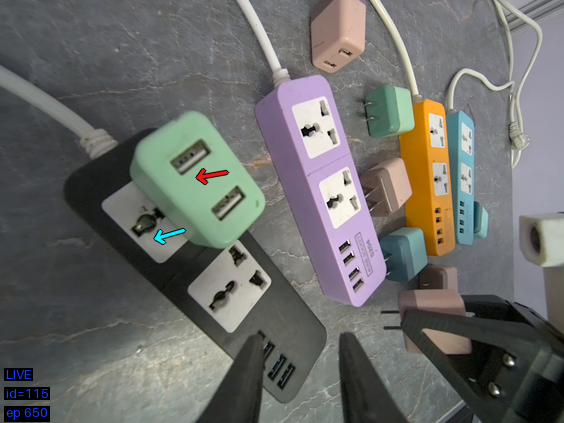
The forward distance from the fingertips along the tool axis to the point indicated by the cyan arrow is 0.032 metres.
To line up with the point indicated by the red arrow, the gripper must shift left.
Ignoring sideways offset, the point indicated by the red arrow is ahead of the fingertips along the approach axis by 0.013 metres.
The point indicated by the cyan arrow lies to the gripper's left.
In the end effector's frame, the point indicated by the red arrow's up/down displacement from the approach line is 0.062 metres up.
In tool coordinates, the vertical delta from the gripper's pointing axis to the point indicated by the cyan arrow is 0.028 metres up.
